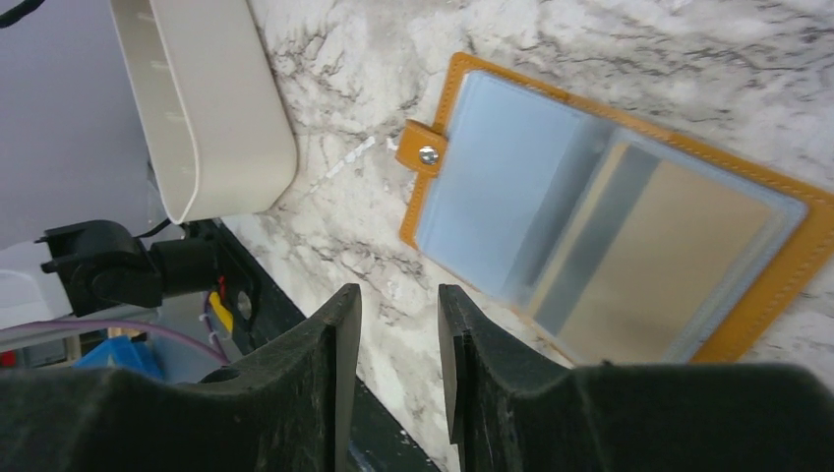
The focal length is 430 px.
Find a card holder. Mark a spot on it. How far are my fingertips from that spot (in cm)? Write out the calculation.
Where the fingertips would meet: pixel (400, 291), depth ≈ 14.9 cm
Card holder: pixel (647, 243), depth ≈ 15.6 cm
Ahead = object depth - fingertip depth = 15.6 - 14.9 = 0.7 cm
Right of the fingertips ≈ 9.1 cm
Down from the fingertips ≈ -1.7 cm
Distance = sqrt(ahead^2 + right^2 + down^2) = sqrt(0.7^2 + 9.1^2 + (-1.7)^2) = 9.3 cm
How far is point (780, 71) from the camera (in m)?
0.132
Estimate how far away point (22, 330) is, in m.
0.377
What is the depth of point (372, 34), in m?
0.261
